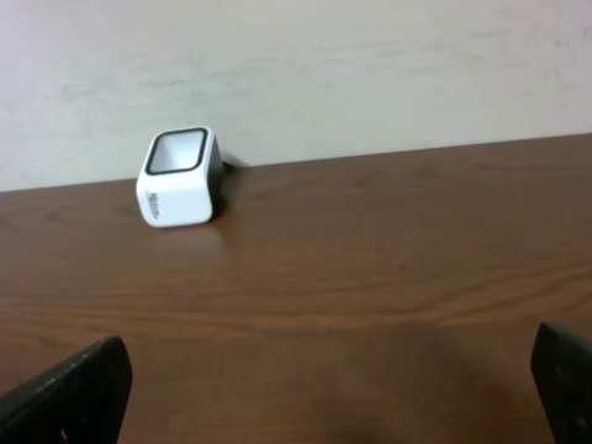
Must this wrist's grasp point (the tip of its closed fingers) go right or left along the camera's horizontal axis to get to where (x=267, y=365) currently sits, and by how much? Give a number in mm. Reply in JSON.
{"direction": "left", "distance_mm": 27}

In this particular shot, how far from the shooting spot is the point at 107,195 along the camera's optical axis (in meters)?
0.621

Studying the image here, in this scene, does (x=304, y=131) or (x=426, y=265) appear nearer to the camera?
(x=426, y=265)

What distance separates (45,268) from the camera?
474 millimetres

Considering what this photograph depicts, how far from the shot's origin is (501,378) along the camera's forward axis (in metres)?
0.258

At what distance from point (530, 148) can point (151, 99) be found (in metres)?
0.539

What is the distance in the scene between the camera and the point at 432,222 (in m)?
0.422

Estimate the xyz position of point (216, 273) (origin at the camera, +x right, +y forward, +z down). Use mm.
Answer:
(-79, 412, 52)

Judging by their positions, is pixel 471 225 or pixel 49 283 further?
pixel 49 283

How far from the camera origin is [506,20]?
0.475 metres

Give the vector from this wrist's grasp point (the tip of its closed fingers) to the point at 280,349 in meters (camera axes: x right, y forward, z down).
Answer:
(-0.017, 0.218, 0.065)

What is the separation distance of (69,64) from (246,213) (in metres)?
0.335

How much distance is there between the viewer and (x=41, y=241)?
1.743ft

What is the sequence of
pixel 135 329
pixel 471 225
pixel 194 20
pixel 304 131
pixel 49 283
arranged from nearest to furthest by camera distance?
pixel 135 329
pixel 471 225
pixel 49 283
pixel 194 20
pixel 304 131

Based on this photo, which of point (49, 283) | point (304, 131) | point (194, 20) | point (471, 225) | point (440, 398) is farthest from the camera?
point (304, 131)

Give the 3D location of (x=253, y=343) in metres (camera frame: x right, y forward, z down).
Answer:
(-0.033, 0.323, 0.097)

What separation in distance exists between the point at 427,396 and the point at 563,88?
1.550 feet

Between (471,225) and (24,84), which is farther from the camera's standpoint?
(24,84)

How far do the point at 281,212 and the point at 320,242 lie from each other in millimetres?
86

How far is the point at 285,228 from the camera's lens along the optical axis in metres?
0.461

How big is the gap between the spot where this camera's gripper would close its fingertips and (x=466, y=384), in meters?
0.209

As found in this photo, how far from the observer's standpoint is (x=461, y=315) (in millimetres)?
309

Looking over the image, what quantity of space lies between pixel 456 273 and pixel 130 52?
0.503 m

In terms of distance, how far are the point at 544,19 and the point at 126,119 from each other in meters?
0.581

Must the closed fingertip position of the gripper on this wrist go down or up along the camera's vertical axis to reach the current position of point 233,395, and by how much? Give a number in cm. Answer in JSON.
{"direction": "down", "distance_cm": 8.8}

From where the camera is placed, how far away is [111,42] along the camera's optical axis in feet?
1.802

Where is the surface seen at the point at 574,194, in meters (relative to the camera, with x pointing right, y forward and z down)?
(0.309, 0.421, -0.031)
